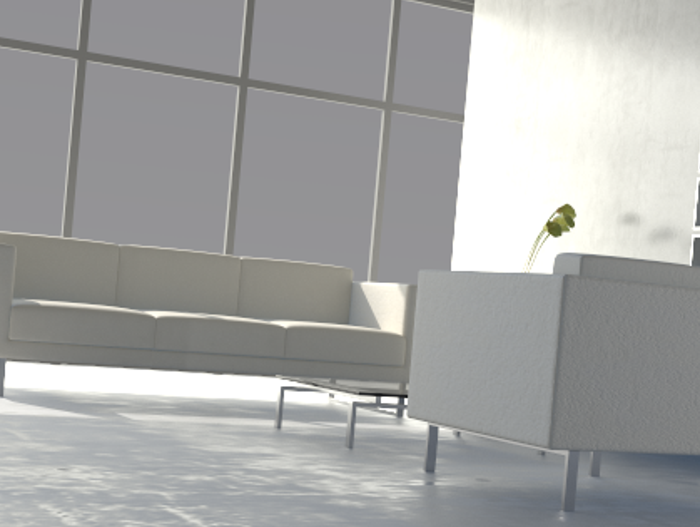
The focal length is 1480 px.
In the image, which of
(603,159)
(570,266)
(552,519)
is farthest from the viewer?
(603,159)

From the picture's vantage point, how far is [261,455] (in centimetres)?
445

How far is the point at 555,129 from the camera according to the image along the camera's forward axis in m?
7.55

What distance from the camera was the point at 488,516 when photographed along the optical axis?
348 centimetres

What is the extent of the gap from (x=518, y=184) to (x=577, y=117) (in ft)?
1.98

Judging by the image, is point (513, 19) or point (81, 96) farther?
point (81, 96)

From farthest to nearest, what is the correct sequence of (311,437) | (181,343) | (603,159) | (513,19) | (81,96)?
1. (81,96)
2. (513,19)
3. (603,159)
4. (181,343)
5. (311,437)

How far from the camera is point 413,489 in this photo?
3.90m

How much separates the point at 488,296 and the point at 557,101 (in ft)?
12.3

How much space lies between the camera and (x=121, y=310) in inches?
240

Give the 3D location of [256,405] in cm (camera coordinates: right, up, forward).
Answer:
(-41, -62, 654)

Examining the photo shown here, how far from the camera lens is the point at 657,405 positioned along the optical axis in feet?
12.4

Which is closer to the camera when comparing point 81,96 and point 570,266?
point 570,266

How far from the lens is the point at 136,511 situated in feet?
10.3

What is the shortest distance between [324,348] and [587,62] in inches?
82.1

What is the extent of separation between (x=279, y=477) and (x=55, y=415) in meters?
1.56

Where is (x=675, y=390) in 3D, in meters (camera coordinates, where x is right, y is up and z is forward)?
(0.85, -0.33, 3.79)

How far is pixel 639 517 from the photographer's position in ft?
12.0

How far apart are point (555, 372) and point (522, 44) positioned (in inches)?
179

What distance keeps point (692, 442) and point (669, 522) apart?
0.30 m

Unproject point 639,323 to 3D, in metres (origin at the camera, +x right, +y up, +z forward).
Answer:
(0.74, -0.15, 3.74)

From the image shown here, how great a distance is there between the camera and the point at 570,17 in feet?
24.7

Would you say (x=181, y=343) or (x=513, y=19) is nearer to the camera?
(x=181, y=343)
